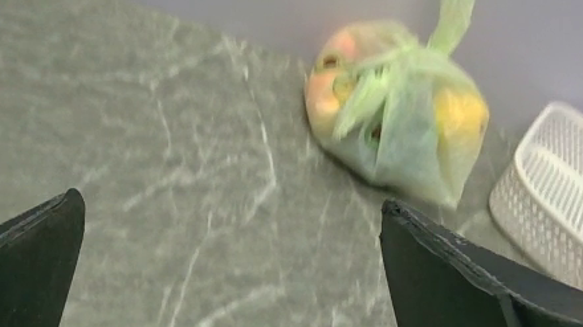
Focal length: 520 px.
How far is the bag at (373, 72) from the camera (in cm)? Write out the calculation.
Actual size ≈ 18.8 cm
Edges: (310, 74), (462, 70)
Size in pixels = √((462 − 310)² + (74 − 70)²) = 152 px
Depth = focal length × actual size / size in pixels = 520 × 18.8 / 152 = 64.3 cm
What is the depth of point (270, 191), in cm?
57.1
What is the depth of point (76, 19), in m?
0.630
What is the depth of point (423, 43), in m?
0.771
